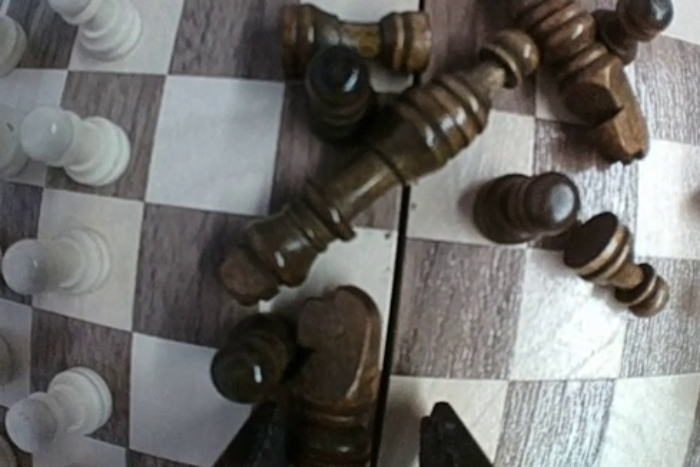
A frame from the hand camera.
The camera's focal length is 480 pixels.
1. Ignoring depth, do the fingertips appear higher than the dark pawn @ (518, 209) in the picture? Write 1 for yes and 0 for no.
0
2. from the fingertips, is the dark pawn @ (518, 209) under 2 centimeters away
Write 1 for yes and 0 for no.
0
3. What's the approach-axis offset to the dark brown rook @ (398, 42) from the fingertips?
0.036 meters
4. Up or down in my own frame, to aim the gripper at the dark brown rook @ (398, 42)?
up
